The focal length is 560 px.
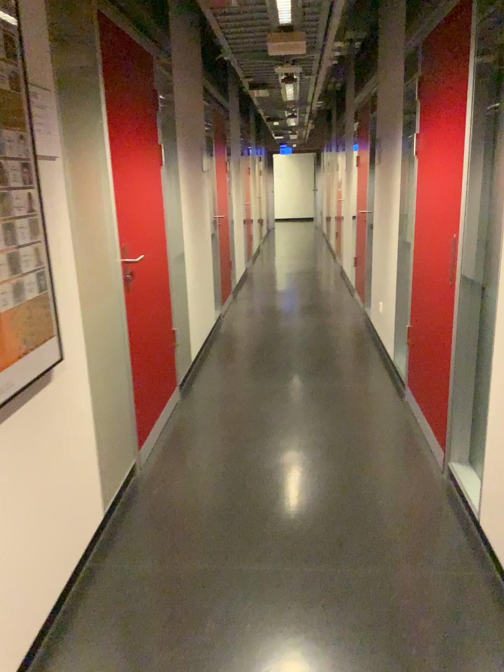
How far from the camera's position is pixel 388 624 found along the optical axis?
70.9 inches

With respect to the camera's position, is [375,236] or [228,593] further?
[375,236]

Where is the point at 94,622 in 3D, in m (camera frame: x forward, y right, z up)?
(1.86, -0.52, -0.97)

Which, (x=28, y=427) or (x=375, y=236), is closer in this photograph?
(x=28, y=427)

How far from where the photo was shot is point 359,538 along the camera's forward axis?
2.24 meters

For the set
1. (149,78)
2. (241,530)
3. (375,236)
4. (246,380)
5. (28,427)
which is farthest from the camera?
(375,236)

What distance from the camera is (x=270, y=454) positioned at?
2965 millimetres

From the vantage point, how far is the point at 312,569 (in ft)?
6.78

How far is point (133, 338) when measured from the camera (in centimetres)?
280

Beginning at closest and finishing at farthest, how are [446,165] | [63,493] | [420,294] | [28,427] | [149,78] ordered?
1. [28,427]
2. [63,493]
3. [446,165]
4. [149,78]
5. [420,294]

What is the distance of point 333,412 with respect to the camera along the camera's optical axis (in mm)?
3459

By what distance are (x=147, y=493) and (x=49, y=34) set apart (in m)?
1.93

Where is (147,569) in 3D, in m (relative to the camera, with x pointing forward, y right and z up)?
(2.10, -0.39, -0.91)

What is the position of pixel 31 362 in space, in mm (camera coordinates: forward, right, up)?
(1655, -649, -99)

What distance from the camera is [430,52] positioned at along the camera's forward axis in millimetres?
2783

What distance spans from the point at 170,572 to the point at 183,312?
7.15 feet

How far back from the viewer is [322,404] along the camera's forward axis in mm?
3584

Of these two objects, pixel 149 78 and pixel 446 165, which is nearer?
pixel 446 165

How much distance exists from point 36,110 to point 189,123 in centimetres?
255

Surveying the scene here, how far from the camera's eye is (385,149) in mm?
4289

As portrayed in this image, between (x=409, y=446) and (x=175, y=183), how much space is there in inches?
91.1

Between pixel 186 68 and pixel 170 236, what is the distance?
4.31 ft

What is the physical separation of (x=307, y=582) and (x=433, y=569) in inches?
18.3
